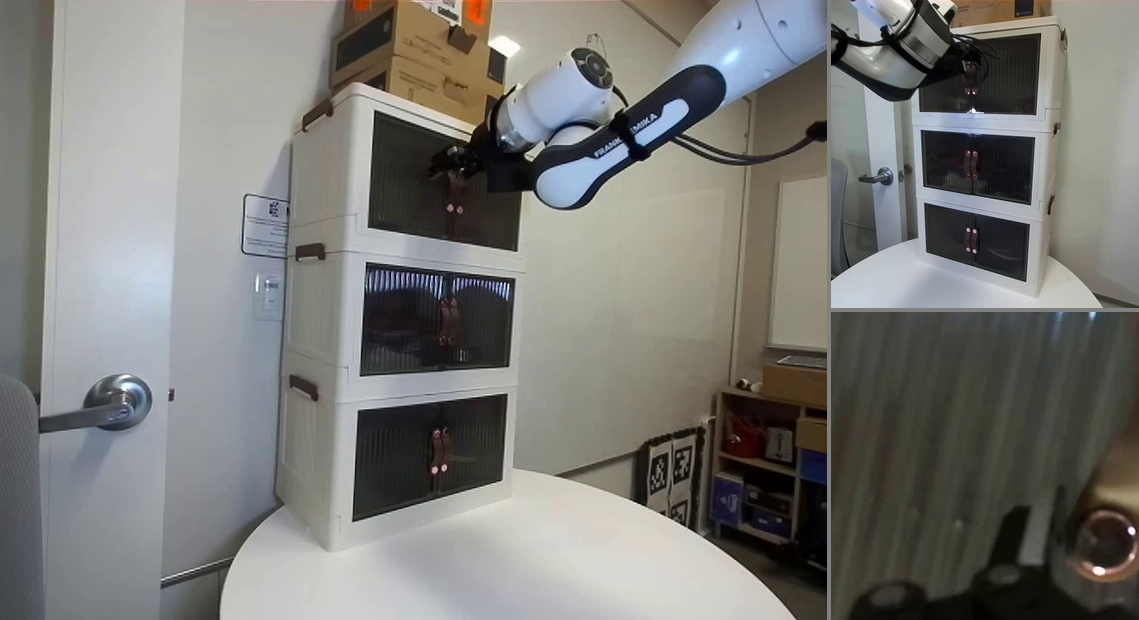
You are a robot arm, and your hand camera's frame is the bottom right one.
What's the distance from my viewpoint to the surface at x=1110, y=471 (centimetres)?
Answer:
15.2
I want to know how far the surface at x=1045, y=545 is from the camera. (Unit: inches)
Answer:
5.1
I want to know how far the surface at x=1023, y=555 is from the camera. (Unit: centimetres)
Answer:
12.7
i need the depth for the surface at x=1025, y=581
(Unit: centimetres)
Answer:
11.6
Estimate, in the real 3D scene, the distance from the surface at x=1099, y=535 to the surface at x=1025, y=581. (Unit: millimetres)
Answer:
42
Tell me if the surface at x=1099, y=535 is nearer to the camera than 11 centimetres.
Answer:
no
